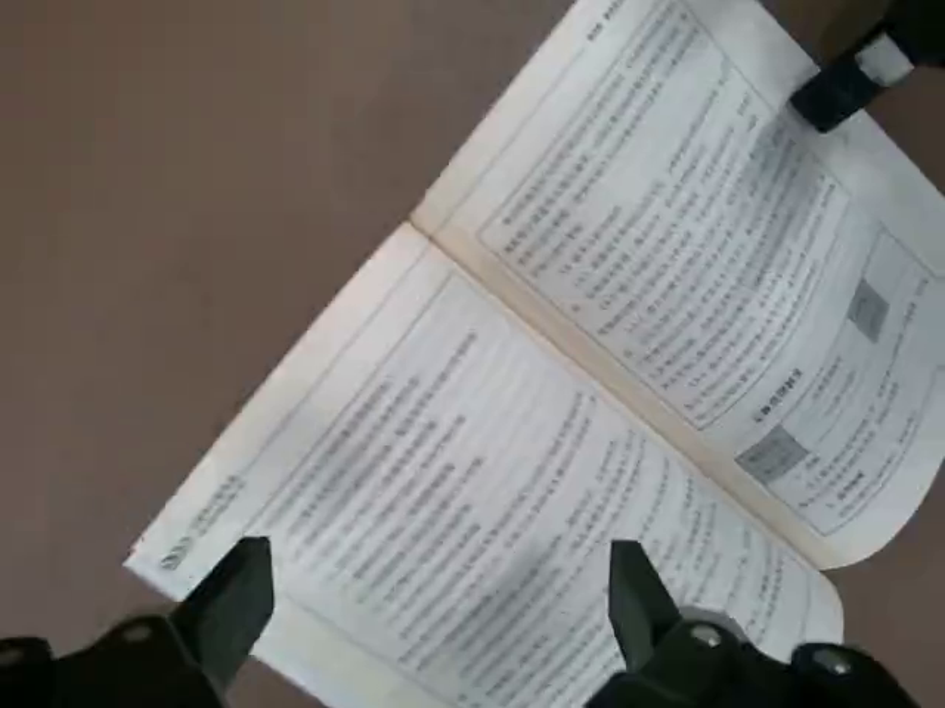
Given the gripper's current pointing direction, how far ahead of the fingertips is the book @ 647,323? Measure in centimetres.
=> 6.5 cm
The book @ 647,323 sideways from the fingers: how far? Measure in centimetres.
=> right: 7.1 cm
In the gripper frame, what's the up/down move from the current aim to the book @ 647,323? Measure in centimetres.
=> up: 5.7 cm
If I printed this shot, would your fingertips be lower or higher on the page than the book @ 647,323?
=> lower
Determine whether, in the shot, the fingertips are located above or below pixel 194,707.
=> above
